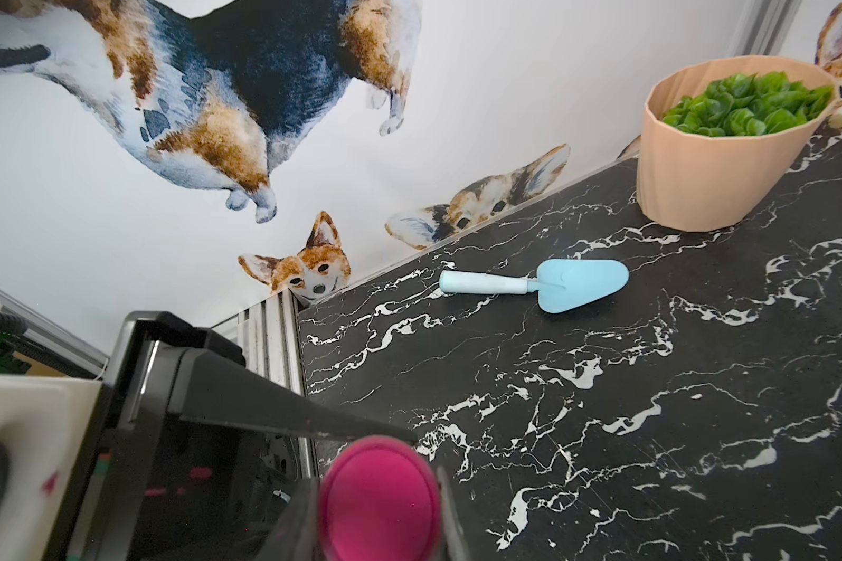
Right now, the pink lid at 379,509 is 0.004 meters from the gripper tips.
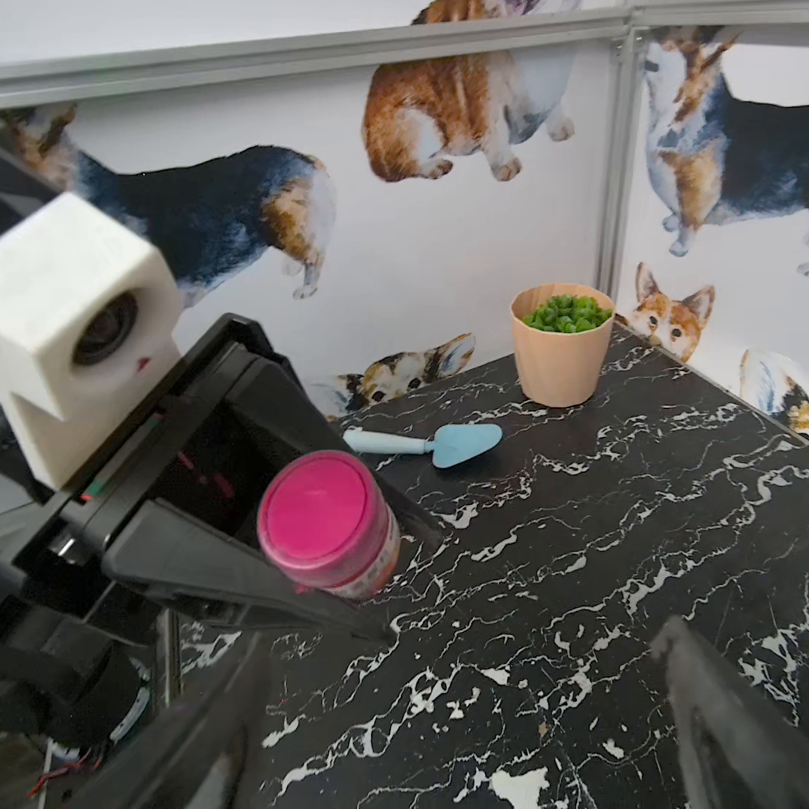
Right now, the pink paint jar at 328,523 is 0.047 meters from the gripper tips.
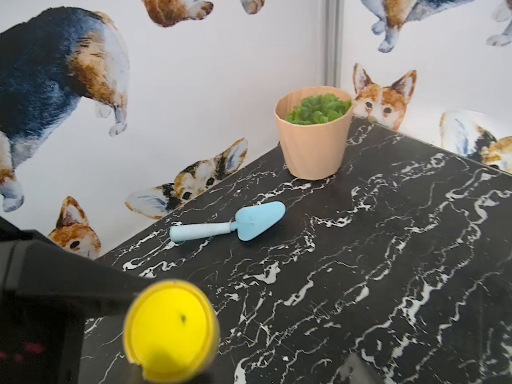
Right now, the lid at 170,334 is 0.029 meters from the gripper tips.
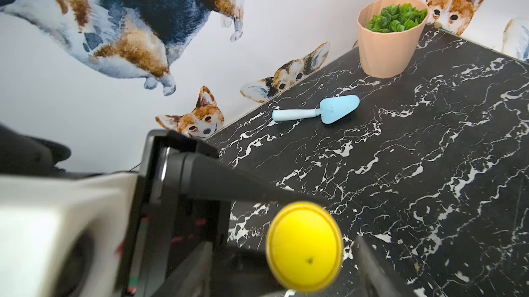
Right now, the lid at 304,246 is 0.014 meters from the gripper tips.
